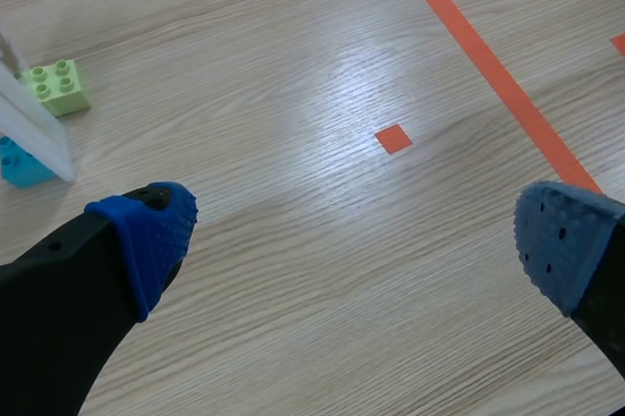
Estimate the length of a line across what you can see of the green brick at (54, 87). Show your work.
Real size: about 3.7 cm
Endpoints: (47, 66), (64, 115)
Size in pixels = sqrt((64 - 47)^2 + (115 - 66)^2) = 52 px
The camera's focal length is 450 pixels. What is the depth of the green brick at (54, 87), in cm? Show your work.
Distance = focal length * real size / size in pixels = 450 * 3.7 / 52 = 32.0 cm
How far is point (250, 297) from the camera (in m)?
0.276
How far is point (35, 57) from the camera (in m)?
0.349
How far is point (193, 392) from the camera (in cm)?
25.4
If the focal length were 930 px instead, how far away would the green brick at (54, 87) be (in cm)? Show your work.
Distance = focal length * real size / size in pixels = 930 * 3.7 / 52 = 66.2 cm
